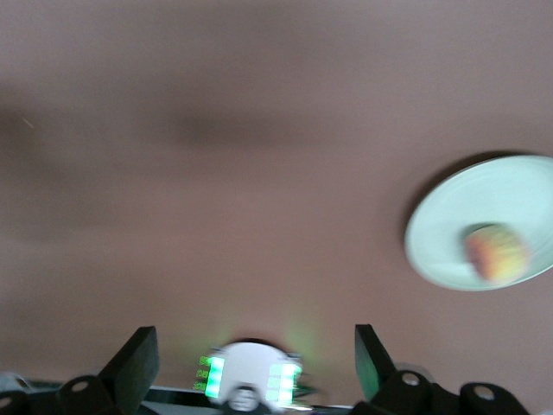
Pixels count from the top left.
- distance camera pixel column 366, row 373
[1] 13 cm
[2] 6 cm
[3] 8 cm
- 1
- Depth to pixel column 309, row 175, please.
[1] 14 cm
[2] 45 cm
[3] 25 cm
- 2
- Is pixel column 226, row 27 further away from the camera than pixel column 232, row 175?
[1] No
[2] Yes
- 1
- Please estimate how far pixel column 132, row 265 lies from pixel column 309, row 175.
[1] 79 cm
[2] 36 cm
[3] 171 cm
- 2
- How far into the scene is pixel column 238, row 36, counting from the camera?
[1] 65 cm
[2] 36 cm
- 2
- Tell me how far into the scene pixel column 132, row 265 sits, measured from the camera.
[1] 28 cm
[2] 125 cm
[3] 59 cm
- 3
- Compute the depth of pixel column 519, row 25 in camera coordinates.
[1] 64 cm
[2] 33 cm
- 2
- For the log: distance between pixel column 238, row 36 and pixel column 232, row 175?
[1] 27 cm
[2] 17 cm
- 2
